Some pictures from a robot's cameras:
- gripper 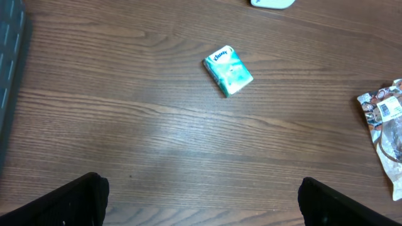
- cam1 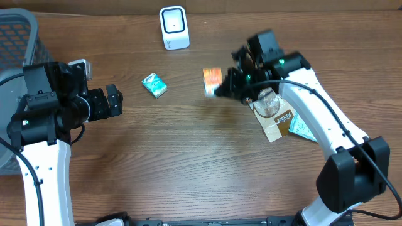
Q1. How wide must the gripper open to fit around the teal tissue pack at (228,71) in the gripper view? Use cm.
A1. 5.6cm

